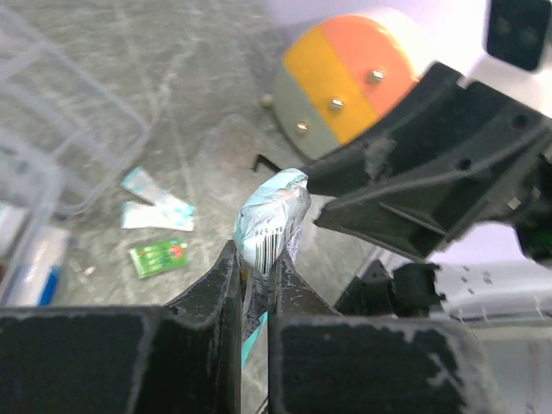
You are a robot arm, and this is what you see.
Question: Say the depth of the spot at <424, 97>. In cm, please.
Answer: 20.8 cm.

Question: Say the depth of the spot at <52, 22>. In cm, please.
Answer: 41.5 cm.

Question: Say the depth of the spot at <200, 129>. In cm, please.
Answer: 51.3 cm.

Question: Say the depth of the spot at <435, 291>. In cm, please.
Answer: 50.2 cm.

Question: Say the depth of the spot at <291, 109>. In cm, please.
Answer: 58.5 cm.

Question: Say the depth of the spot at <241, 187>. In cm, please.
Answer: 52.7 cm.

